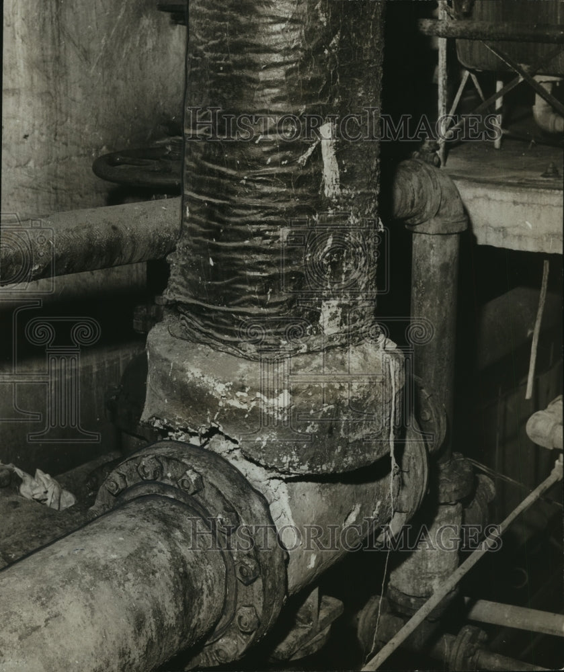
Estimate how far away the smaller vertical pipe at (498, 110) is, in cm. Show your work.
Edge pixels: (500, 80), (497, 149)
Real size ≈ 33.7 cm
Apparent size = √((500 − 497)² + (149 − 80)²) = 69 px
Focal length ≈ 870 px
Depth = focal length × real size / apparent size = 870 × 33.7 / 69 = 424.9 cm
